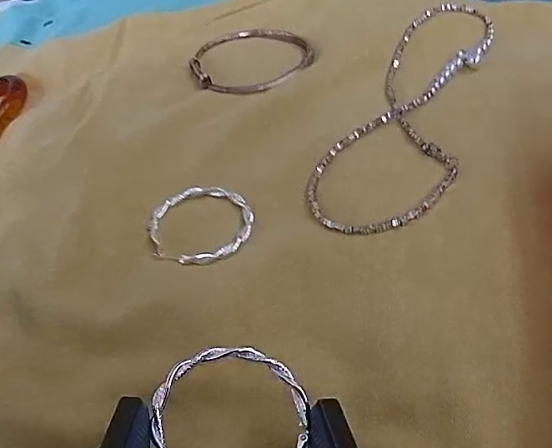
From where this photo was taken, how far away is the surface at <102, 55>?
1. 15.2 cm 2. 30.9 cm
Answer:
2.
Not the pixel distance, the real one: how far is the surface at <52, 194> from the surface at <388, 124>?
1. 8.4 cm 2. 4.6 cm 3. 15.3 cm
Answer:
3.
If you measured from the camera, how much farther would the surface at <334, 53> be than the surface at <438, 271>?
1. 3.0 cm 2. 10.6 cm 3. 5.7 cm 4. 19.7 cm
Answer:
2.
